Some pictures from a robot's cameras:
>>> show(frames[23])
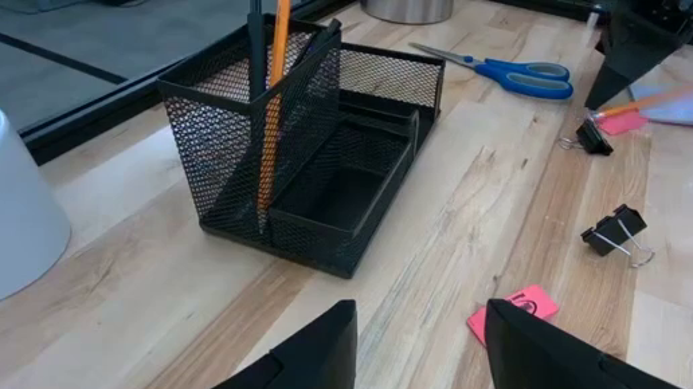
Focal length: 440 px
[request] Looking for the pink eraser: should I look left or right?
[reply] right
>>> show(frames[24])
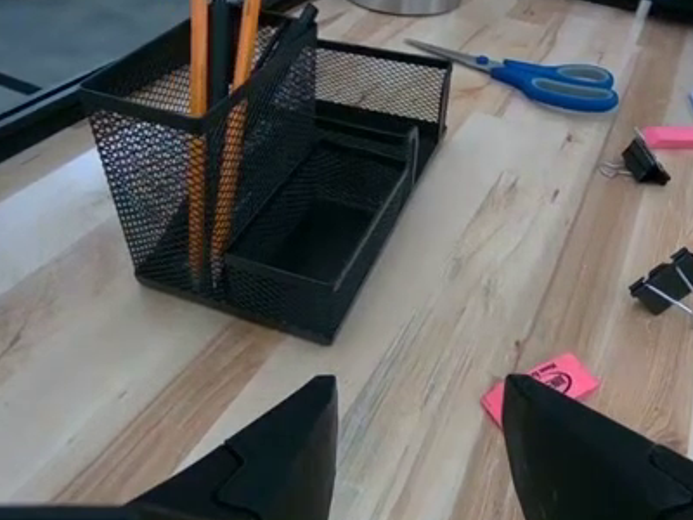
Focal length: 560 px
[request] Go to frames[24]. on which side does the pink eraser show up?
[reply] right
